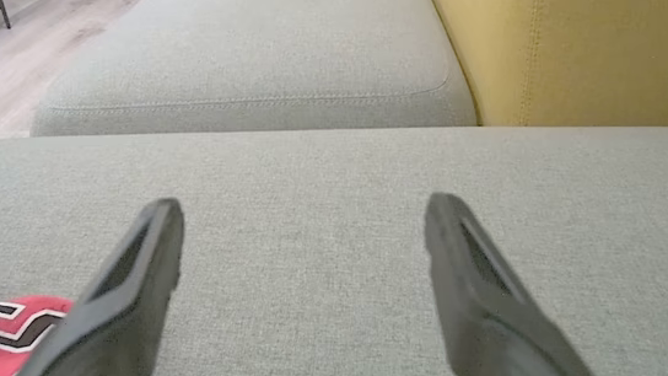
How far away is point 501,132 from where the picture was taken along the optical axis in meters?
0.52

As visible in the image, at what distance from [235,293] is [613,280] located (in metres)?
0.21

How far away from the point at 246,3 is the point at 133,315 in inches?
36.11

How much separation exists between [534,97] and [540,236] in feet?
1.03

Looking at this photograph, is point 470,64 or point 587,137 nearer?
point 587,137

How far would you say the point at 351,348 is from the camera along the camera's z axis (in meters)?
0.31

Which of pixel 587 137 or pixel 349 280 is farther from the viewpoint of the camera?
pixel 587 137

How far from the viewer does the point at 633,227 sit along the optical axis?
1.277 feet

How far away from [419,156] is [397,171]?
3.3 centimetres

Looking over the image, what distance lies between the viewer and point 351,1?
3.061ft

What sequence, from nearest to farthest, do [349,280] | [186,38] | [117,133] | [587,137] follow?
[349,280], [587,137], [117,133], [186,38]

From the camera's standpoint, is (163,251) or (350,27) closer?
(163,251)

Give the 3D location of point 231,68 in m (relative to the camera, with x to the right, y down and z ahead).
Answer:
(-0.129, -0.150, 0.745)

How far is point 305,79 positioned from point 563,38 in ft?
0.94

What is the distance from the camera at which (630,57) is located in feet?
2.00

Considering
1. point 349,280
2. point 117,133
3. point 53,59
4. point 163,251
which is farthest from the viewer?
point 53,59

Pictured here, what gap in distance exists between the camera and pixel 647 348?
1.004 ft

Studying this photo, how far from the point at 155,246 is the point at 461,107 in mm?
673

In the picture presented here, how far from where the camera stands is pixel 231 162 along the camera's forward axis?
0.48m

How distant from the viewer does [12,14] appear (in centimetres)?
247.0

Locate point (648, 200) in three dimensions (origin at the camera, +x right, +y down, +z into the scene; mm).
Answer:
(209, 8, 414)

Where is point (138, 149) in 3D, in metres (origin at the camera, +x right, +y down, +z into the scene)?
(-0.172, -0.034, 0.520)

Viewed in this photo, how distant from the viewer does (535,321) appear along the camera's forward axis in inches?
3.25
